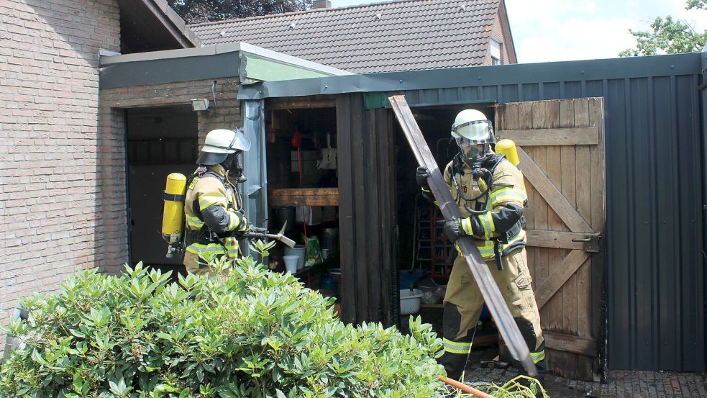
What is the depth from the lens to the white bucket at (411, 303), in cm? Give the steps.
Edge pixels: (411, 288), (411, 314)
Physical size parallel to the image plane ≈ 32.4 cm
Size in pixels = 314 - 288 = 26 px
Focal length ≈ 630 px
Distance = focal length * physical size / size in pixels = 630 * 32.4 / 26 = 785.1 cm
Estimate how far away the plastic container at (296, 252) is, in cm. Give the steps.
Edge pixels: (298, 244), (298, 269)
Physical size parallel to the image plane ≈ 31.7 cm
Size in pixels = 269 - 244 = 25 px
Distance = focal length * physical size / size in pixels = 630 * 31.7 / 25 = 798.8 cm
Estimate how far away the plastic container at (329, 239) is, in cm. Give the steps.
Edge pixels: (330, 227), (330, 252)
Physical size parallel to the image plane ≈ 35.3 cm
Size in pixels = 252 - 227 = 25 px
Distance = focal length * physical size / size in pixels = 630 * 35.3 / 25 = 889.6 cm
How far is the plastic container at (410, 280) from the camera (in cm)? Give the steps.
Edge pixels: (398, 276), (424, 276)
Physical size parallel to the image plane ≈ 36.6 cm
Size in pixels = 424 - 398 = 26 px
Distance = focal length * physical size / size in pixels = 630 * 36.6 / 26 = 886.8 cm
